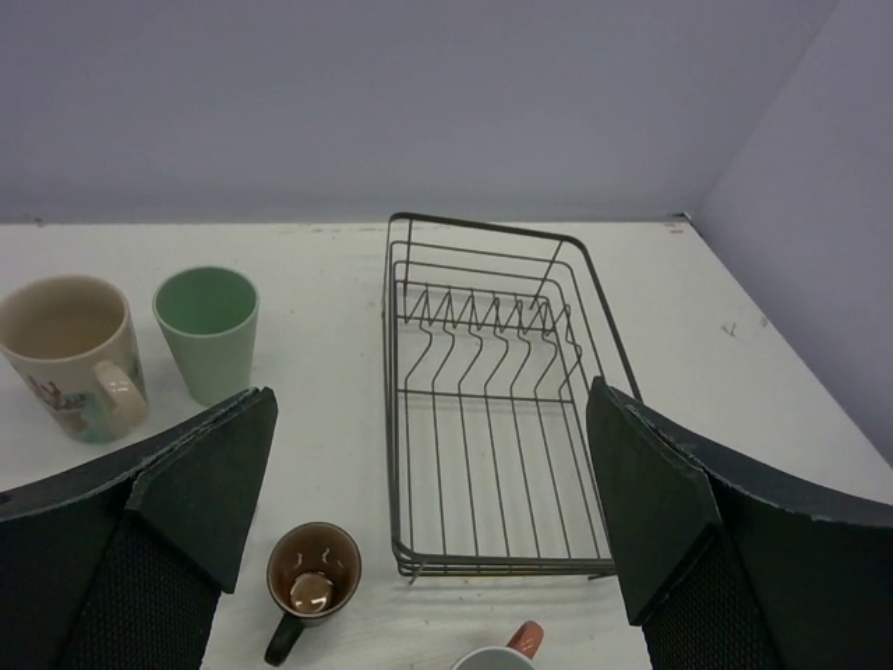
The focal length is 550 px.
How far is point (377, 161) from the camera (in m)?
0.773
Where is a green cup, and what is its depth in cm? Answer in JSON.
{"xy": [205, 306], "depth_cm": 52.2}
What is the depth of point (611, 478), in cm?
12.3
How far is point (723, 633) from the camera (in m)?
0.082
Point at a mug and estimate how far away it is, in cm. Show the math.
Position in the image: (66, 327)
Endpoints: (55, 276), (85, 441)
Apparent size = √((85 - 55)² + (441 - 276)²) = 168 px
Physical size ≈ 15.1 cm
Distance = focal length · physical size / apparent size = 550 · 15.1 / 168 = 49.4 cm
